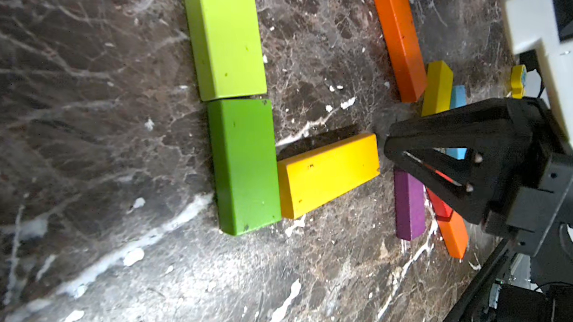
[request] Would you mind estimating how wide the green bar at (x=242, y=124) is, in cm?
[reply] Close to 3.1 cm.
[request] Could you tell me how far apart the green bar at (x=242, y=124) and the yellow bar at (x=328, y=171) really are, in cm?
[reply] roughly 6.6 cm
